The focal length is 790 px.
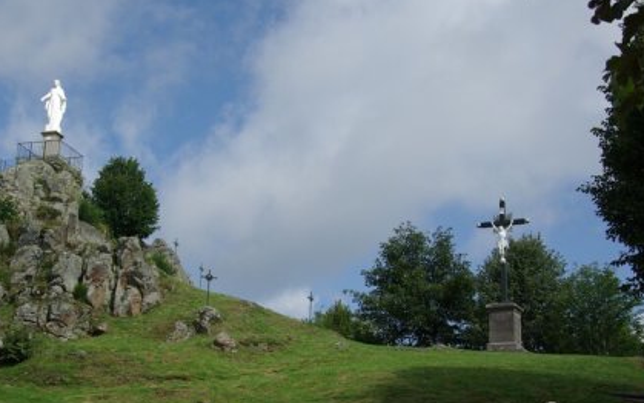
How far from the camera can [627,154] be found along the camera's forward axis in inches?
742

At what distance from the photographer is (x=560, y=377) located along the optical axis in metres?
26.9

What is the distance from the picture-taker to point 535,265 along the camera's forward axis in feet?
204

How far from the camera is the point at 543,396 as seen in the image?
2466cm

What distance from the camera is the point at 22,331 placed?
1269 inches

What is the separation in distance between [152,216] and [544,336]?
30624mm

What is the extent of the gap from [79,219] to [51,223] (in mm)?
2598

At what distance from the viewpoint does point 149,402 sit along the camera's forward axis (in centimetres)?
2664

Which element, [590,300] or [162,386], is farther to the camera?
[590,300]

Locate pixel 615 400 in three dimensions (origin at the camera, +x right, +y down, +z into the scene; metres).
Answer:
(8.88, 6.06, 24.53)

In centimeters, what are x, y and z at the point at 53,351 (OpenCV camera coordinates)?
(-1117, 622, 3195)

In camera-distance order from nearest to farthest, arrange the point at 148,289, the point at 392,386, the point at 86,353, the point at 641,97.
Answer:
1. the point at 641,97
2. the point at 392,386
3. the point at 86,353
4. the point at 148,289

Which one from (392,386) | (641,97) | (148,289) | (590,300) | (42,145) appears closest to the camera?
(641,97)

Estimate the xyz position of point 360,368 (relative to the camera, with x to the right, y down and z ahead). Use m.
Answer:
(1.42, 6.21, 29.41)

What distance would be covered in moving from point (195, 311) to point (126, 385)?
9000 millimetres

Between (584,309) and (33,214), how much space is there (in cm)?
4300

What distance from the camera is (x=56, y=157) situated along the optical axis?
52115 millimetres

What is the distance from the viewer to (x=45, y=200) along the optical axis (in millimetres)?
46070

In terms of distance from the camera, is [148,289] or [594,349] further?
[594,349]

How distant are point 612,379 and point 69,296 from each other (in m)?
23.4

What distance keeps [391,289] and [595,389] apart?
32561mm

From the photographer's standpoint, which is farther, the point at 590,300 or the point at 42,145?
the point at 590,300

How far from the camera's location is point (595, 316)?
6405 cm
